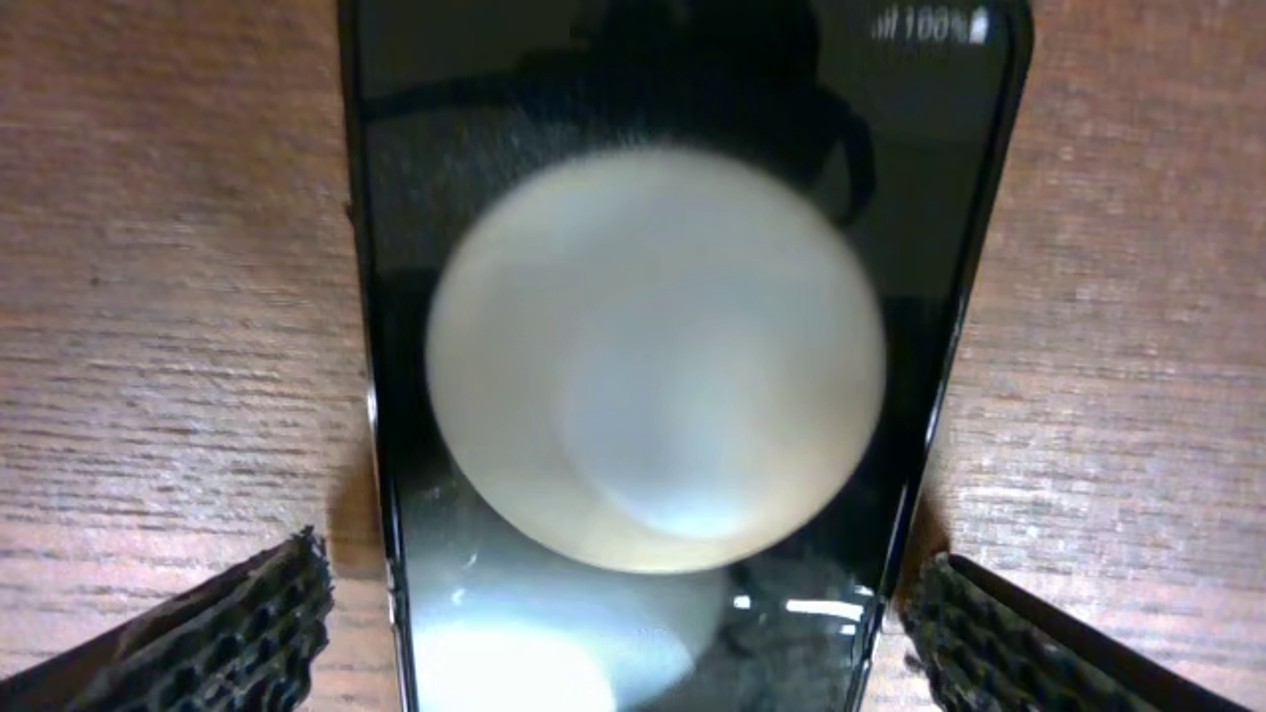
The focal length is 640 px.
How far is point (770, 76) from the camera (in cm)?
7.2
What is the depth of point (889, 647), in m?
0.102
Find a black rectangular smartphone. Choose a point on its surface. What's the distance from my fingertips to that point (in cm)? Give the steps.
Where the fingertips would meet: pixel (627, 584), depth ≈ 9.5 cm
Black rectangular smartphone: pixel (851, 91), depth ≈ 7.2 cm
Forward = object depth − fingertip depth = 7.2 − 9.5 = -2.3 cm
Right of the fingertips ≈ 2.6 cm
Down from the fingertips ≈ -6.4 cm
Distance = √(forward² + right² + down²) = √((-2.3)² + 2.6² + (-6.4)²) = 7.3 cm
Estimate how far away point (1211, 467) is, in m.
0.089
